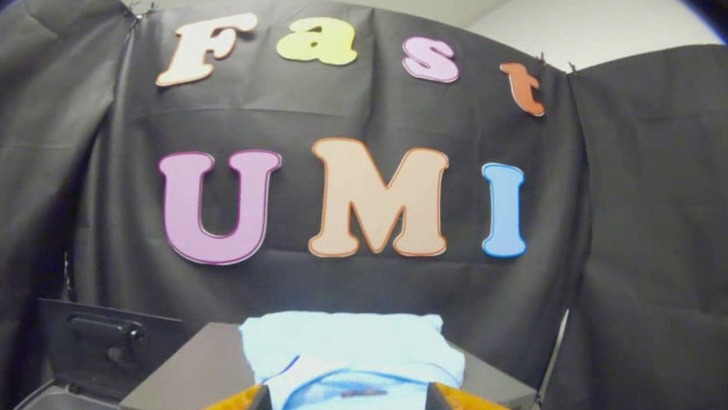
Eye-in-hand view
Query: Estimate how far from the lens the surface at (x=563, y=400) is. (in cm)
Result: 77.5
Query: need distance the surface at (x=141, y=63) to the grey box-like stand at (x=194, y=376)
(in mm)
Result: 1011
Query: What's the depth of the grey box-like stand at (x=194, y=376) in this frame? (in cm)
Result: 24.2
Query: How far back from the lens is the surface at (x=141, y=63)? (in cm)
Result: 69.7
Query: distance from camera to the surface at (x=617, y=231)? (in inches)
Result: 32.9
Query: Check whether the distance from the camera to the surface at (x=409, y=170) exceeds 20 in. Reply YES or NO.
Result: YES
